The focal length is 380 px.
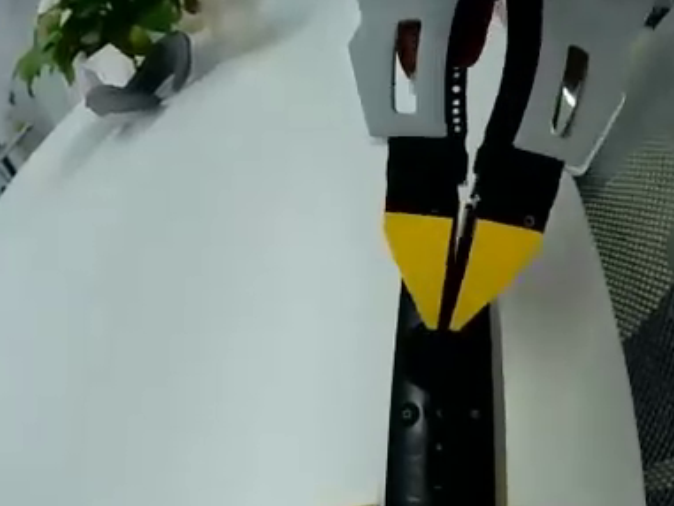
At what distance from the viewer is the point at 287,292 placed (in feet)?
0.62

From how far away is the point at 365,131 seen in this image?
271 mm

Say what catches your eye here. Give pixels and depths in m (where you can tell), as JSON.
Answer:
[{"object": "white table", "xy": [179, 400], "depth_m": 0.168}, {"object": "slim black remote control", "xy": [436, 436], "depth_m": 0.110}, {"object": "potted green plant", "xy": [117, 2]}]

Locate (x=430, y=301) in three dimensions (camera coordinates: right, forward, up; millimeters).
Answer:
(32, 123, -16)

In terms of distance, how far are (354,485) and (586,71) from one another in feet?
0.53

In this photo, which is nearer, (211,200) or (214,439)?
(214,439)

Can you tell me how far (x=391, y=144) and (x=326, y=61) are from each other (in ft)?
1.17

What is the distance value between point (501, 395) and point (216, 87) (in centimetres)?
46.8

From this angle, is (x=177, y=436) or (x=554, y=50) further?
(x=177, y=436)

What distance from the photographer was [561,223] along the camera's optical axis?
0.578ft

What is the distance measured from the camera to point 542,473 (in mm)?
105

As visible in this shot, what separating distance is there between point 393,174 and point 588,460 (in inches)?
5.01

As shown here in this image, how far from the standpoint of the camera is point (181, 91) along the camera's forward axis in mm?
480

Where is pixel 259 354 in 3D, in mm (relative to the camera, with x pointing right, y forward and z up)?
(-39, 172, -46)

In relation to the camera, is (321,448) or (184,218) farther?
(184,218)

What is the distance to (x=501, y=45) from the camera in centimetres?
36.1

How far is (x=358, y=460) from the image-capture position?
12.9 cm

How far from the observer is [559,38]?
0.07 meters
